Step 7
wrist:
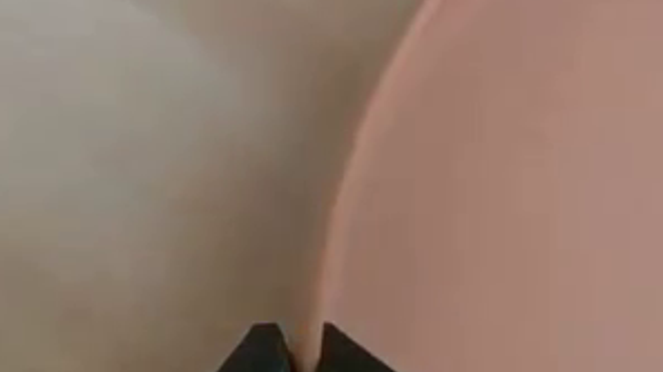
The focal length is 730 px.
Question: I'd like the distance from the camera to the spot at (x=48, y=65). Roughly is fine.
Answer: 139 millimetres

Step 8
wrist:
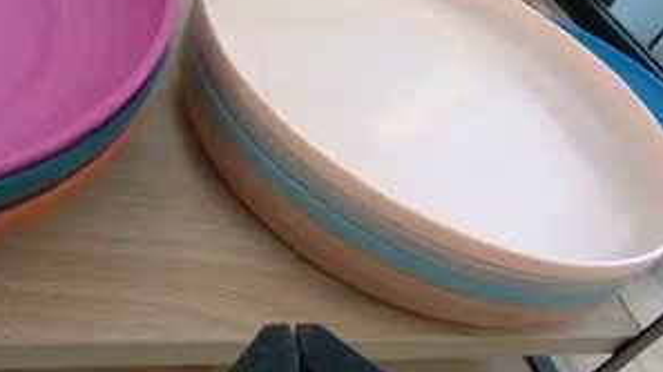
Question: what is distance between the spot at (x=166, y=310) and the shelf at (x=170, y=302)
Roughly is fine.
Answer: 3 millimetres

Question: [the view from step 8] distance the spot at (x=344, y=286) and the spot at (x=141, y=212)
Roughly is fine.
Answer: 65 millimetres

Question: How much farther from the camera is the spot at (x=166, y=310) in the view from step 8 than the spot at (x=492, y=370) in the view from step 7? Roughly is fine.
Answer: 56 millimetres

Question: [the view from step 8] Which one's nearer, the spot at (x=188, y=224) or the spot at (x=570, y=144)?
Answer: The spot at (x=188, y=224)

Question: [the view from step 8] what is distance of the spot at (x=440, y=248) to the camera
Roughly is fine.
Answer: 200 millimetres

